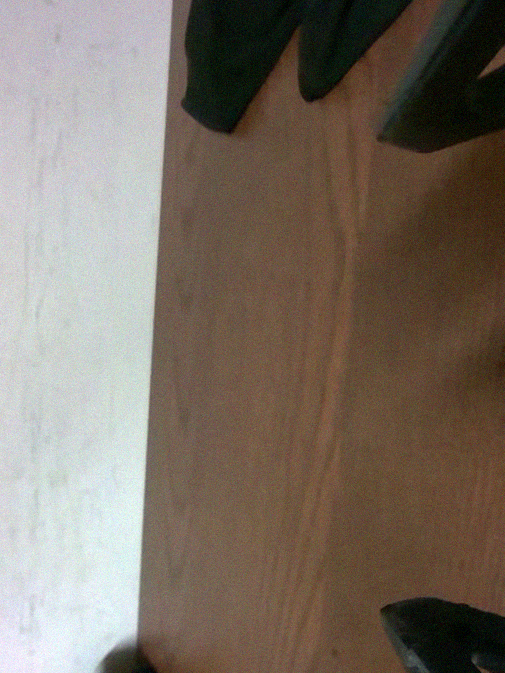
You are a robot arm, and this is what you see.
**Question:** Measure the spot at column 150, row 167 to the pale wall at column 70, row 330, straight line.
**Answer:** Approximately 228 millimetres

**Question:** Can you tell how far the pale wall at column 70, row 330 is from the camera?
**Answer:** Approximately 549 millimetres

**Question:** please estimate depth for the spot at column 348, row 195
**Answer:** Approximately 328 millimetres

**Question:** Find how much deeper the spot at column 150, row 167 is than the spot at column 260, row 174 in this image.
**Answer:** Approximately 171 millimetres

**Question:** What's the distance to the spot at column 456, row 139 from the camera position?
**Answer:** Approximately 96 millimetres

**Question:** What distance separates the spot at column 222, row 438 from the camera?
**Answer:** Approximately 454 millimetres

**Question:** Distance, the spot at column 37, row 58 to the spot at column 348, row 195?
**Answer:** Approximately 404 millimetres

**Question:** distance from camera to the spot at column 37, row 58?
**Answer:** Approximately 513 millimetres

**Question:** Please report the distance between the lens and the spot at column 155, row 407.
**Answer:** Approximately 597 millimetres

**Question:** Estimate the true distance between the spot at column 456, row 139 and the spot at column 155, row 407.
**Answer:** Approximately 546 millimetres

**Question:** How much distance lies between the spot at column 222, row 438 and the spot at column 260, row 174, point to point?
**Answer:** Approximately 252 millimetres

